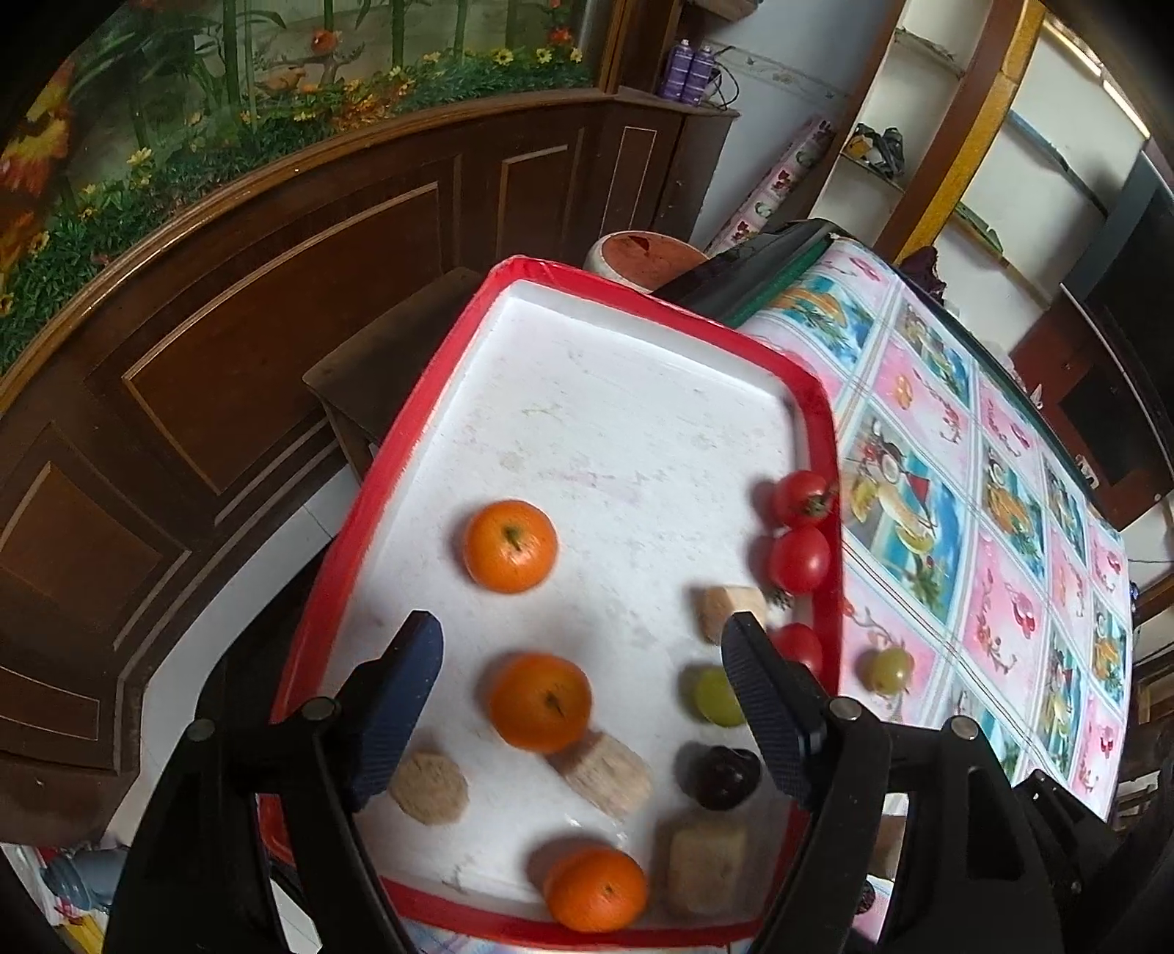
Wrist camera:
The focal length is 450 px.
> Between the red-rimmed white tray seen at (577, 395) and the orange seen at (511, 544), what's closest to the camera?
orange
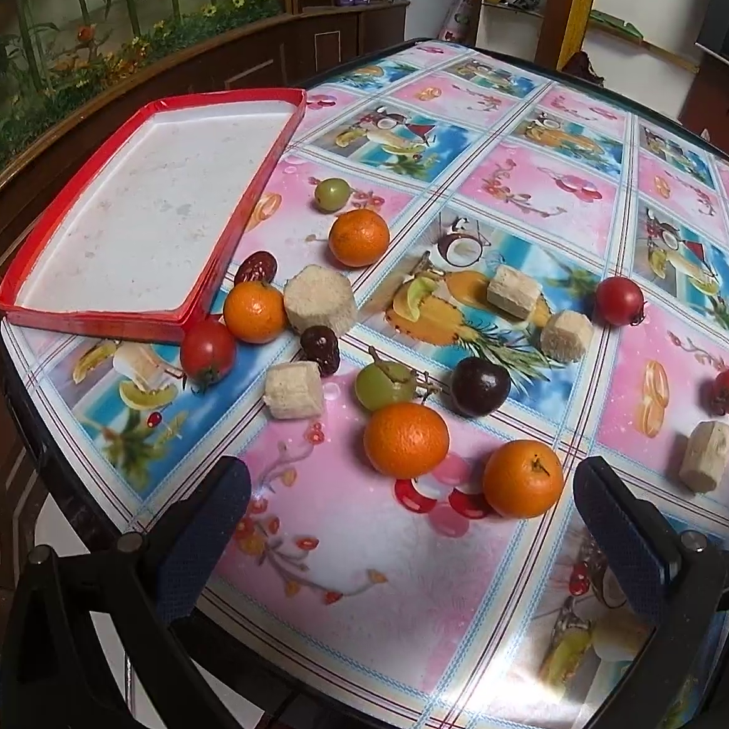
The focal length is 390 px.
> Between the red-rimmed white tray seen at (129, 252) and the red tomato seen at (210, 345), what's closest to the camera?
red tomato
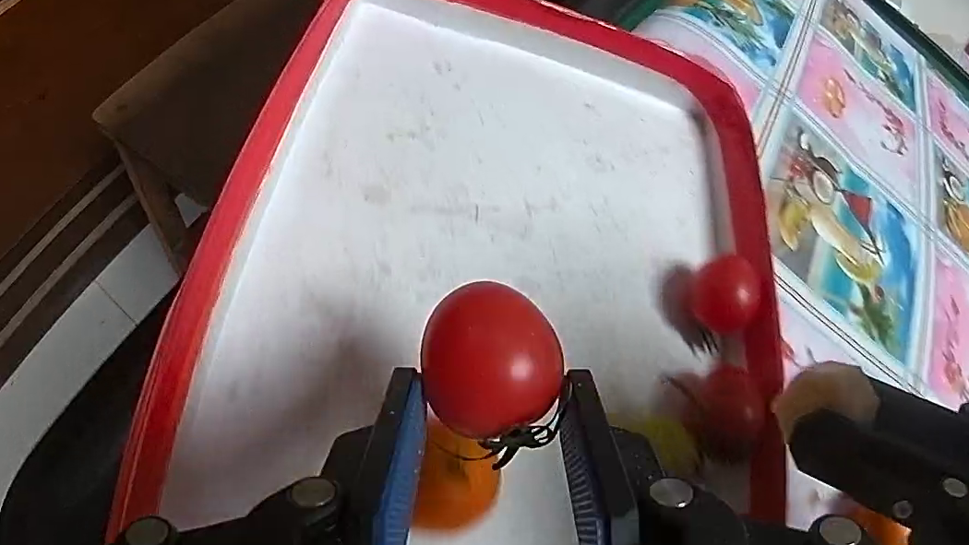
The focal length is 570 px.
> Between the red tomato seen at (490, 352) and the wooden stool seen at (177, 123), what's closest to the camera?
red tomato
